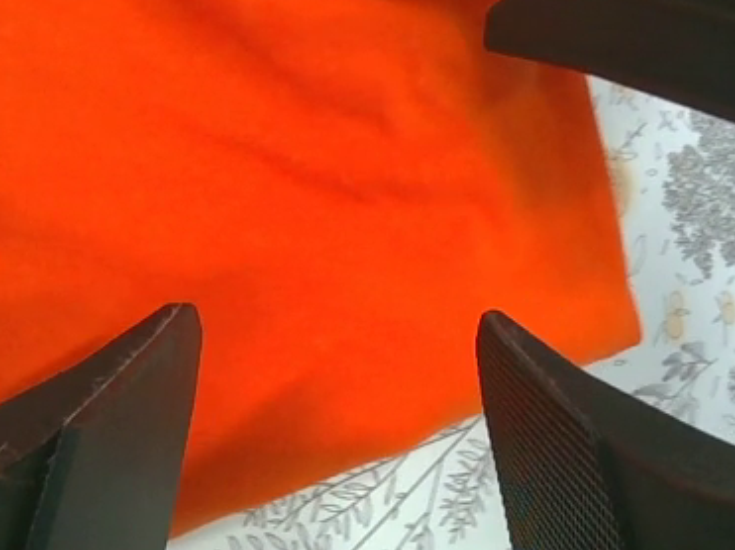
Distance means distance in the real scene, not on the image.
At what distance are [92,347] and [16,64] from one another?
2.39 inches

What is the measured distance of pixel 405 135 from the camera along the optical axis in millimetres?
216

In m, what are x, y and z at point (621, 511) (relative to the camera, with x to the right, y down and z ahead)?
(0.023, 0.022, 0.074)

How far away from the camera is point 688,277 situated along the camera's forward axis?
33.9 centimetres

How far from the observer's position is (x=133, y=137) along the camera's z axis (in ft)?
0.563

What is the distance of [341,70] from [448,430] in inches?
4.44

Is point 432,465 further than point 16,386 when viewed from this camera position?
Yes

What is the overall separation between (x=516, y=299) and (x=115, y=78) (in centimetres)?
13.3

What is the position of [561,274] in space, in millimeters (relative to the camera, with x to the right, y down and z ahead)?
(62, -1, 252)

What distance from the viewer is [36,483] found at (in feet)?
0.240

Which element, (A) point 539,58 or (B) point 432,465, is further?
(B) point 432,465

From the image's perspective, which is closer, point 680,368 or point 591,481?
point 591,481

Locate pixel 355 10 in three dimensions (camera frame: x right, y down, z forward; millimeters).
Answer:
(-3, -73, 210)

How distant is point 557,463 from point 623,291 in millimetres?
186

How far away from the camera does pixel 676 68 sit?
194mm

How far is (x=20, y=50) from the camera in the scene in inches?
6.14

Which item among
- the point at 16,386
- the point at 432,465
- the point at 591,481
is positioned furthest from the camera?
the point at 432,465

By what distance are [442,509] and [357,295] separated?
0.251 ft

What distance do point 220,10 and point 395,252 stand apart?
0.257 feet

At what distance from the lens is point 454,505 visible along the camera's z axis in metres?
0.240

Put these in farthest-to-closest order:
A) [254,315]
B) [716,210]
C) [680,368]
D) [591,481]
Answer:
[716,210]
[680,368]
[254,315]
[591,481]

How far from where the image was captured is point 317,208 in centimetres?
20.1

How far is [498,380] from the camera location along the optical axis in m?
0.129
